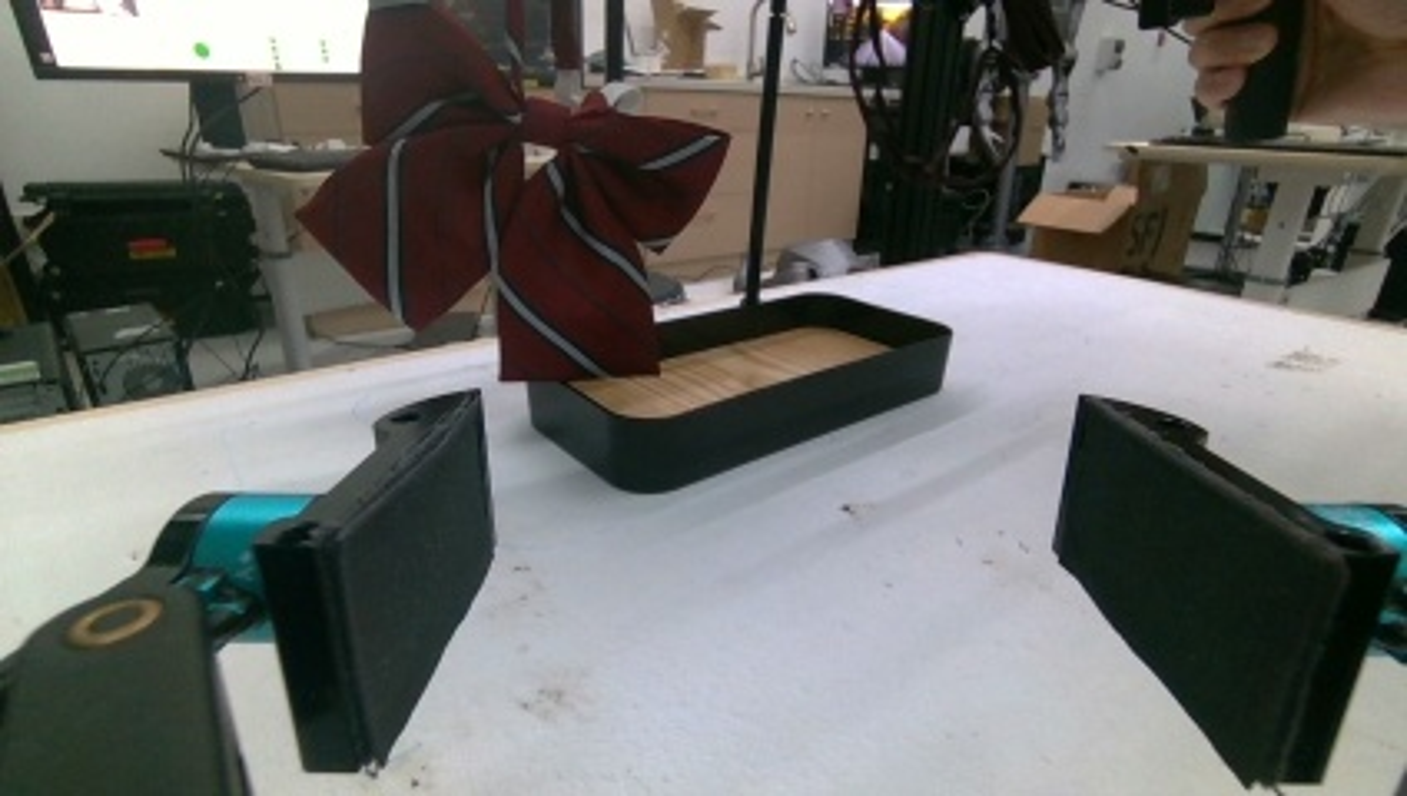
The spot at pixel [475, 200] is 9.9 cm above the table.
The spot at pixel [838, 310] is 2.0 cm above the table.
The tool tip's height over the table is 8.7 cm.
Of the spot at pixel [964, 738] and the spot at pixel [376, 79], the spot at pixel [964, 738] is lower.
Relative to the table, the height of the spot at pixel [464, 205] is 9.7 cm.
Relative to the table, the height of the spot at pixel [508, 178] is 10.6 cm.
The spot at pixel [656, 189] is 10.3 cm above the table.
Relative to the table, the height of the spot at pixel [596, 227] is 8.9 cm.
